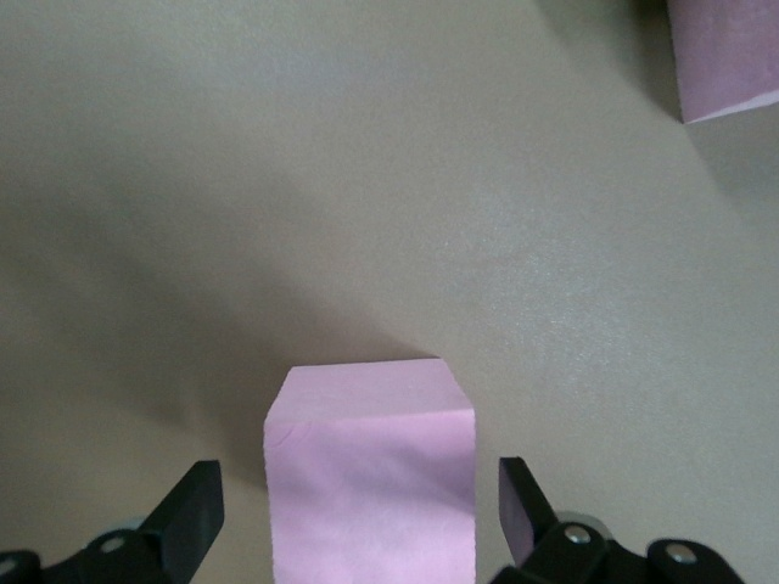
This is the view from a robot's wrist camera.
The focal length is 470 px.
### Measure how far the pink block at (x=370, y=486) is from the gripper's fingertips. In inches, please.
1.2 in

